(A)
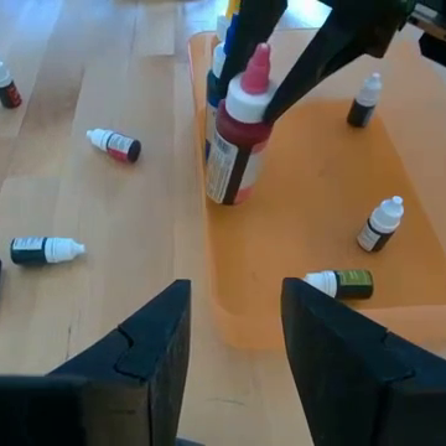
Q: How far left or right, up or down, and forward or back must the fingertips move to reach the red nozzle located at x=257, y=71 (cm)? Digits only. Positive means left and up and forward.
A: (-2.6, +6.1, +13.4)
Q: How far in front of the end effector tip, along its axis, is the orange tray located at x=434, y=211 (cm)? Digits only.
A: 19.4
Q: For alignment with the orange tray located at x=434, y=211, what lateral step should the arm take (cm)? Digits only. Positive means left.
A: -17.6
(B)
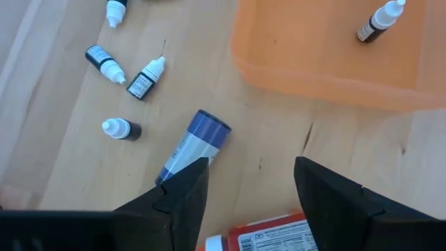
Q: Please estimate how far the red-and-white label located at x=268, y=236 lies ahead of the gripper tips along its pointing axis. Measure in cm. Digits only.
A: 3.9
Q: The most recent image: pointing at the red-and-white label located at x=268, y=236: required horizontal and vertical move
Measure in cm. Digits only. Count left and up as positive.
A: (-2.4, -8.4)
